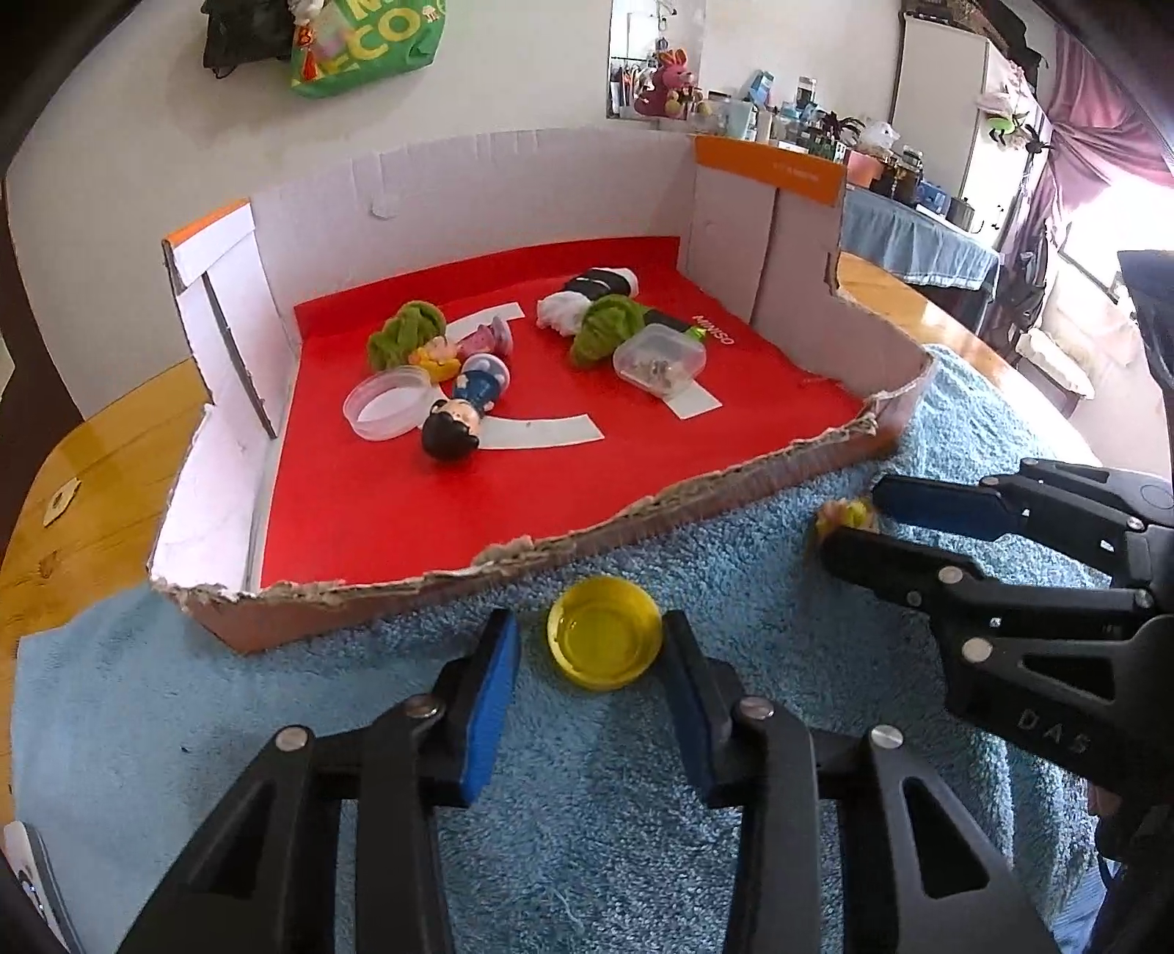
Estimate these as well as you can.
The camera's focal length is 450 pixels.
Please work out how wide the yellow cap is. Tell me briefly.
The true width of the yellow cap is 30 mm.

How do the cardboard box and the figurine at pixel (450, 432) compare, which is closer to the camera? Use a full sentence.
Comparing the cardboard box and the figurine at pixel (450, 432), the smaller distance from the camera belongs to the figurine.

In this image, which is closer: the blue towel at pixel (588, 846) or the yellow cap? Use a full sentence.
Of the yellow cap and the blue towel at pixel (588, 846), the one nearer the lens is the blue towel.

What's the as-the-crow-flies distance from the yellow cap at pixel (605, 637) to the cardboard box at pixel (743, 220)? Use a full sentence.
As the crow flies, the yellow cap at pixel (605, 637) to the cardboard box at pixel (743, 220) is 238 mm.

